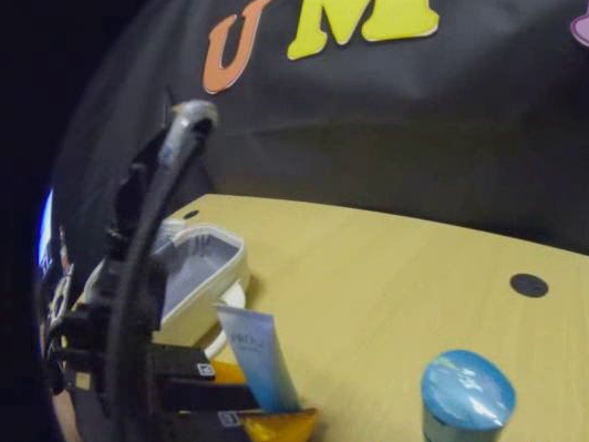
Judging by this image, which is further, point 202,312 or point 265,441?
point 202,312

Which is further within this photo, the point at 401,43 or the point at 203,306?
the point at 401,43

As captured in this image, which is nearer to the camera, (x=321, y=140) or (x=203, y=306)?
(x=203, y=306)

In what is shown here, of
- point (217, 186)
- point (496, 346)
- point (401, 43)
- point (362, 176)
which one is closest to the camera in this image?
point (496, 346)

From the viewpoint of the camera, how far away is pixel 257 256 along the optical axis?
1.899ft

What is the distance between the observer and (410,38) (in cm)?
48.5

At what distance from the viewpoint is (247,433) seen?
168 mm

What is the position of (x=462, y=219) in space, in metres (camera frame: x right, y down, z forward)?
(0.284, -0.007, 0.546)

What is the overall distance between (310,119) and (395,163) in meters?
0.212

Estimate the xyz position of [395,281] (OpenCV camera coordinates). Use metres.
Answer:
(0.135, 0.092, 0.441)

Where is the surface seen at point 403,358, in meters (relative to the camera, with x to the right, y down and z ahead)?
(0.105, 0.159, 0.316)

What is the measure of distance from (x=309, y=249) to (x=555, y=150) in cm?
42.4

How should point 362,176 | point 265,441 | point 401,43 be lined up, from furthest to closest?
point 362,176, point 401,43, point 265,441

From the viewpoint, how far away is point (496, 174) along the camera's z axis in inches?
18.89

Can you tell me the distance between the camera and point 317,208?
28.27 inches

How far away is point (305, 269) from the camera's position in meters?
0.513

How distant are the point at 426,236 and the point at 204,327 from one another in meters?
0.380

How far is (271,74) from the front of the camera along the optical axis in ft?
2.275

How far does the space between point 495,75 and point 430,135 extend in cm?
15.6

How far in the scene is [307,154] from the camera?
0.711 m

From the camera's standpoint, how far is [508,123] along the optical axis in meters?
0.439

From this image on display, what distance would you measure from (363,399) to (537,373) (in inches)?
7.14

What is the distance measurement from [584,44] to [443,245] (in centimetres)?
43.3
